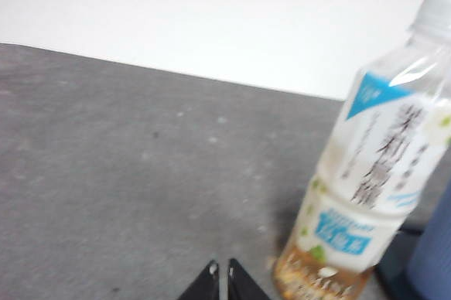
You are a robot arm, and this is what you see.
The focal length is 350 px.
If the gripper moved left, as seen from its wrist camera, would that carry it toward the white cap at pixel 440,18?
no
Once the picture is rotated 180 degrees, which would have the larger top-origin y pixel value, the blue cup or the bottle at pixel 401,116?
the bottle
Would the blue cup need a longer hook than the white cap at pixel 440,18 to pull it in to the camera?
yes
With y measured downward from the top of the image, whose center has the lower y number, the bottle at pixel 401,116 or the white cap at pixel 440,18?
the white cap
Which edge of the white cap at pixel 440,18, left or right as the camera sees it, should a person grab to hold it at the end nearest the gripper?
left
Suppose both were swapped for identical balls at the same spots. Which ball would appear larger, the white cap at pixel 440,18 or the blue cup?
the white cap
